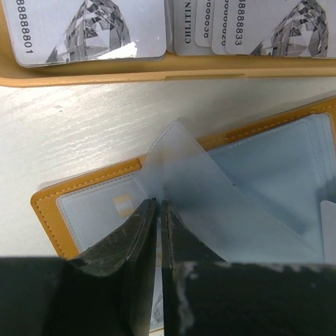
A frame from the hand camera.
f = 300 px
Prompt: Which one is more in the foreground, the spot at pixel (78, 54) or the spot at pixel (240, 127)?
Response: the spot at pixel (78, 54)

Prompt: What depth would a depth sensor at the camera report for the spot at pixel (276, 108) in cm?
Response: about 14.1 cm

Prompt: How far back from the lens is the spot at pixel (24, 95) in cm?
Response: about 14.0 cm

Prompt: camera to the spot at pixel (172, 191) distance pls
(in cm)
Response: about 15.0 cm

Prompt: Please tell me the depth of the spot at pixel (291, 153) as seen from the camera. (in cm)
Response: about 14.3 cm

Prompt: From where this photo was taken, how far away is the spot at pixel (156, 88) in cm?
Response: about 13.8 cm

Prompt: So how far is the spot at pixel (78, 54) from the spot at pixel (172, 191) in cm?
Response: about 7.5 cm

